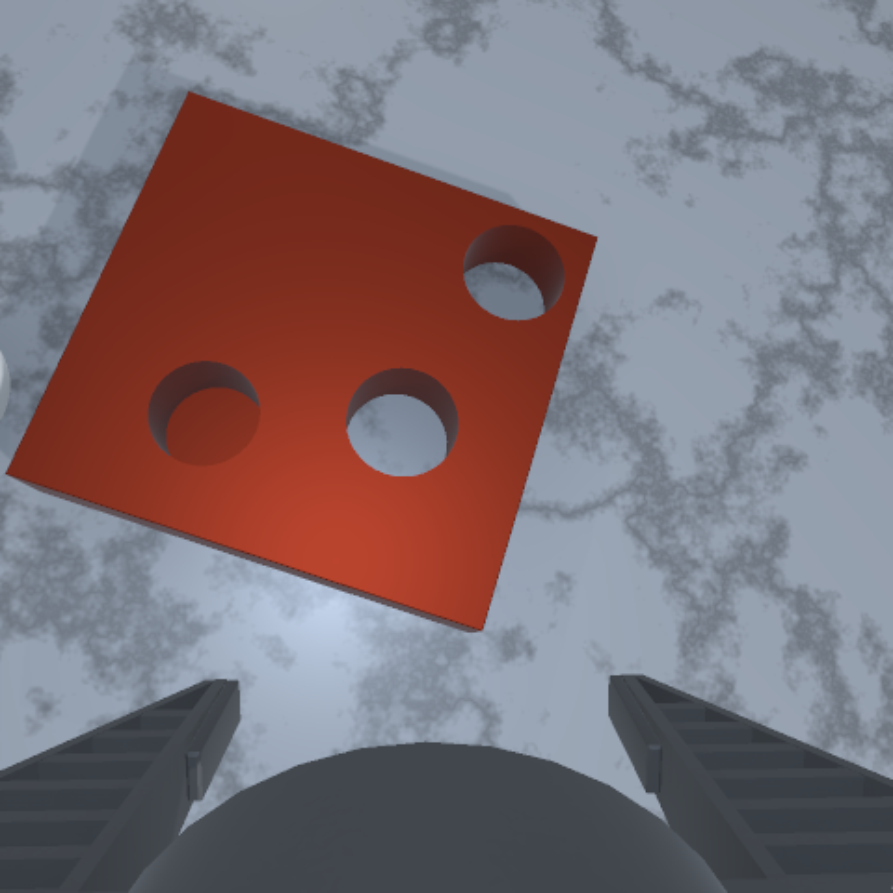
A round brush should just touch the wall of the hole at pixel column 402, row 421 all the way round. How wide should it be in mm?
43
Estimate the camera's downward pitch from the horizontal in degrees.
74
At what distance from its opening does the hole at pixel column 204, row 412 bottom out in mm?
33
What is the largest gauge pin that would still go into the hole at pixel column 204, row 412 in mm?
41
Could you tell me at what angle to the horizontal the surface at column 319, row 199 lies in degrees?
0
